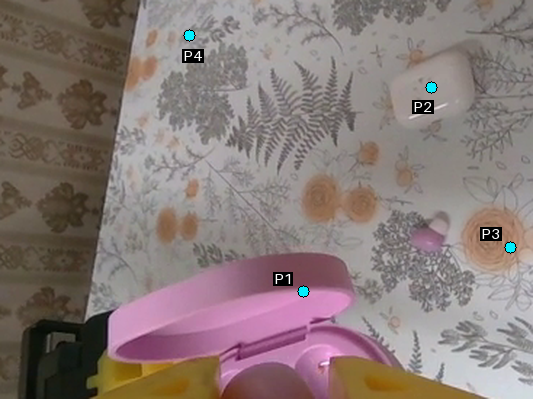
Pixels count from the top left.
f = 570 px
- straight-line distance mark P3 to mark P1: 28.0 cm.
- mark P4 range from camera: 63.5 cm.
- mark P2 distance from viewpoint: 38.0 cm.
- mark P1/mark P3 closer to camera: Mark P1.
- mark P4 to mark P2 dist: 34.2 cm.
